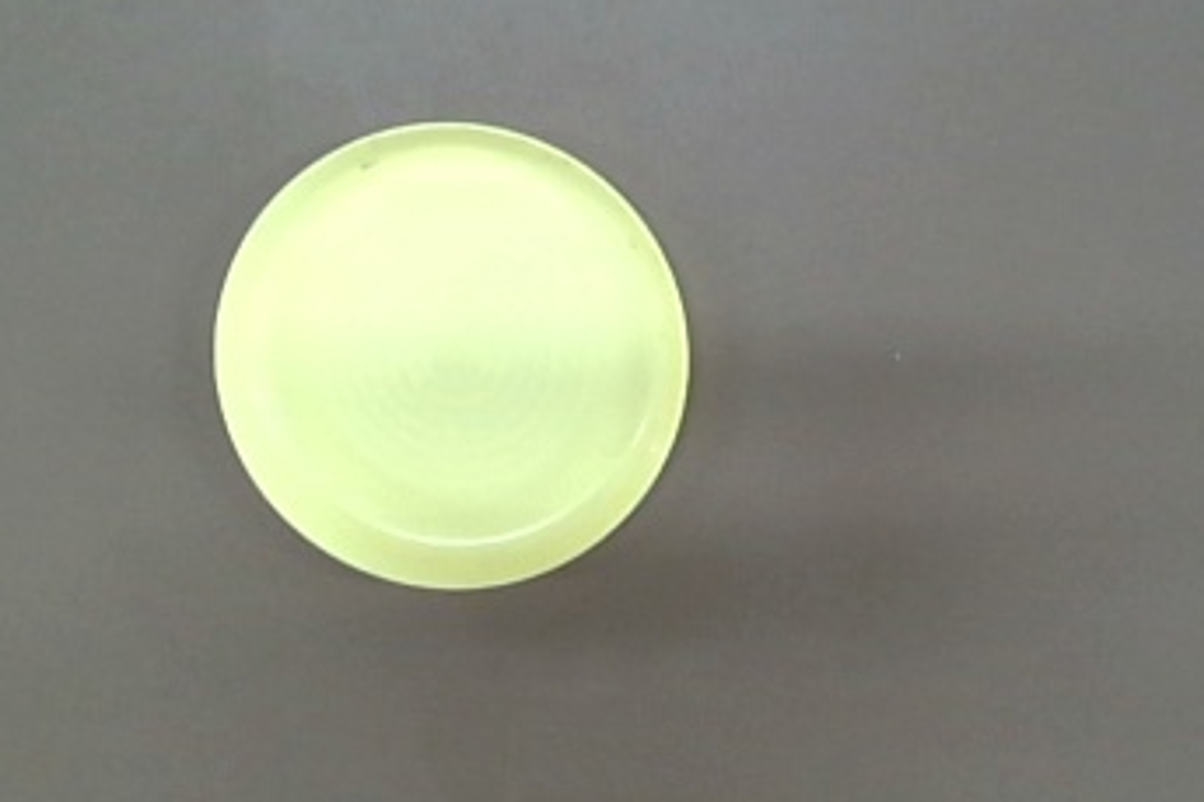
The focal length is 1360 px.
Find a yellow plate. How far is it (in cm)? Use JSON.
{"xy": [453, 344], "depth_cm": 54.6}
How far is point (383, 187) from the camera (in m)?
0.54
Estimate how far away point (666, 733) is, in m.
0.58
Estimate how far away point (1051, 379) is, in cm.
55.1
